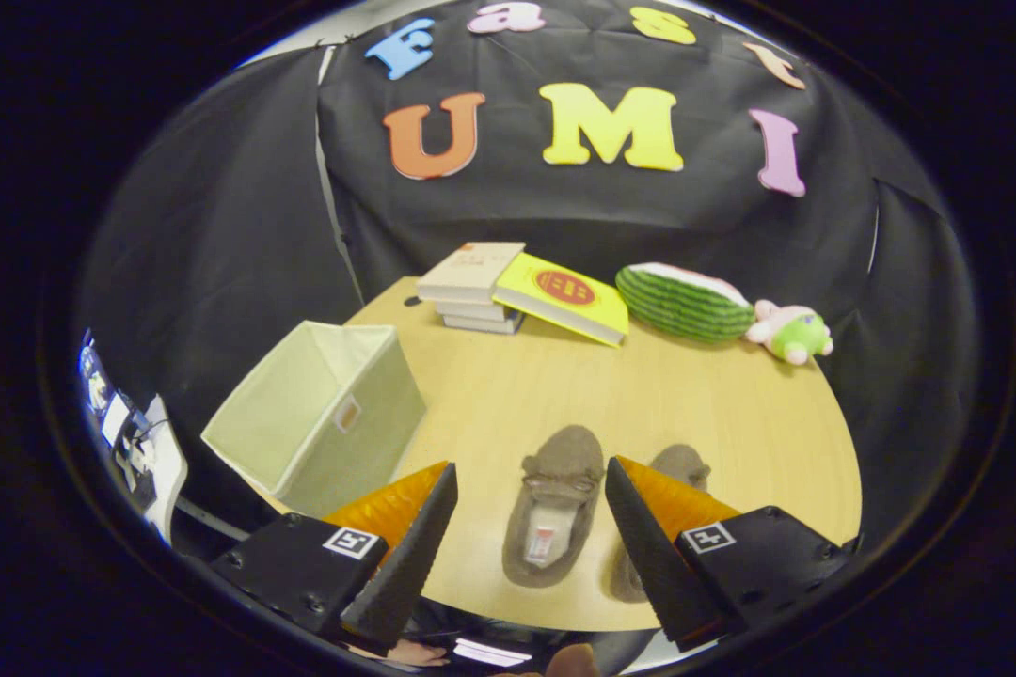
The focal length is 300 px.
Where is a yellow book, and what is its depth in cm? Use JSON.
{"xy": [544, 290], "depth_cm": 57.2}
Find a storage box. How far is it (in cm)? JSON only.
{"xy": [306, 449], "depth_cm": 20.1}
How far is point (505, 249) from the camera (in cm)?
72.4
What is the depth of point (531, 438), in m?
0.41
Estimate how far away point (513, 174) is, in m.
0.66
